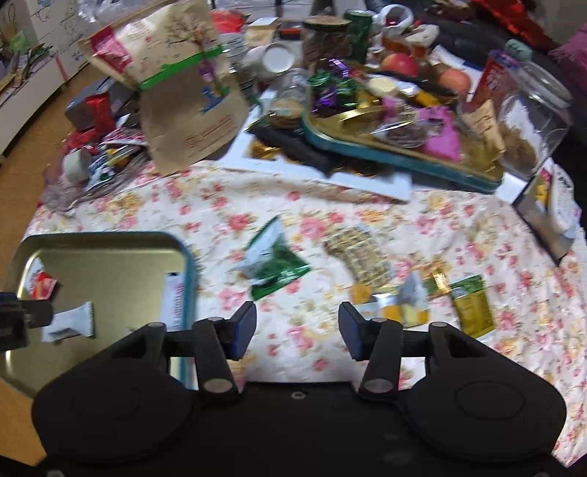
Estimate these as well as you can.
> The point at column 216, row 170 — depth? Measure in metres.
Approx. 0.320 m
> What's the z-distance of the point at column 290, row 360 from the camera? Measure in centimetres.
Approx. 23.1 cm
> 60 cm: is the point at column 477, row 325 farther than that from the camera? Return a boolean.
False
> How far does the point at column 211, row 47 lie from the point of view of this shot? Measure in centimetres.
Approx. 29.2 cm
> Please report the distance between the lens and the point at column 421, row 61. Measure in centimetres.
Approx. 42.9 cm
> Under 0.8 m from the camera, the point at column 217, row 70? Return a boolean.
True
